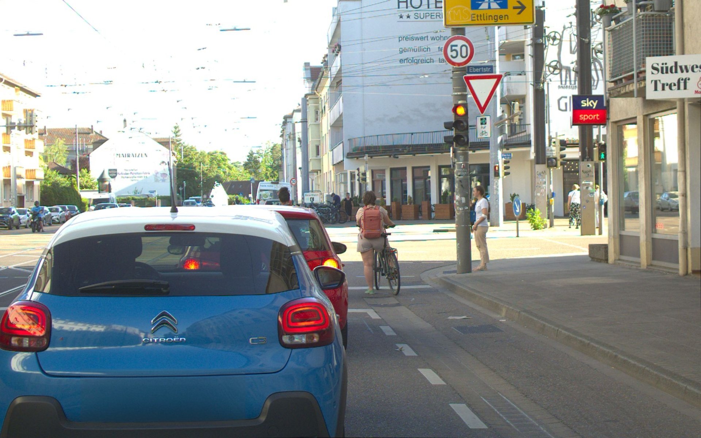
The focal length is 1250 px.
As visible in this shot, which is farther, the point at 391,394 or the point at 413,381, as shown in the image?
the point at 413,381

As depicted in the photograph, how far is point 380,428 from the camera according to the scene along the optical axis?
8392 mm

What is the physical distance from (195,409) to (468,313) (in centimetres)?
1131

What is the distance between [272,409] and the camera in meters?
5.58

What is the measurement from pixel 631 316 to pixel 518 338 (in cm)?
158

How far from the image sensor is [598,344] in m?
11.8

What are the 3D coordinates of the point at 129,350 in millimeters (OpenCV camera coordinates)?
(-978, 605, 5586)

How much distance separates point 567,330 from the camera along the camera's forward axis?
42.9 ft

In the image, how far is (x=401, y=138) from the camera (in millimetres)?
73983

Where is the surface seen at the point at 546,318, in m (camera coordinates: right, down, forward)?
(2.28, 1.19, 14.42)

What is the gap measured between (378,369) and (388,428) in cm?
295

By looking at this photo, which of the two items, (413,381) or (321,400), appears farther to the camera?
(413,381)

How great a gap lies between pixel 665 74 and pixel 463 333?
18.6 ft

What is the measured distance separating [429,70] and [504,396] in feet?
213

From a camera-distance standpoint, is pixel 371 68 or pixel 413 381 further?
pixel 371 68

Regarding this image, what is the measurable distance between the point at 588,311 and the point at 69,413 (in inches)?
409

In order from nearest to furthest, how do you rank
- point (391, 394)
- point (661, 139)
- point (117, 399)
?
point (117, 399)
point (391, 394)
point (661, 139)

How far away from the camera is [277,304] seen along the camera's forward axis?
5721mm

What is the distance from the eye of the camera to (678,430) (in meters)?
8.15

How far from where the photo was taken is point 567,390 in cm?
996

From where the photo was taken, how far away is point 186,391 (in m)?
5.52

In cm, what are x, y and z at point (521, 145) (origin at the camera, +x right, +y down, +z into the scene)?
(883, -351, 6370)

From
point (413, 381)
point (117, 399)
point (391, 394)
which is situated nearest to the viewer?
point (117, 399)
